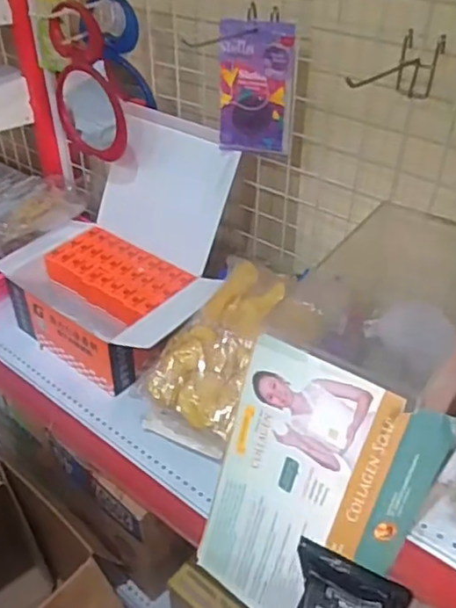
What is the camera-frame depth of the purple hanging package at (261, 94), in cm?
81.4
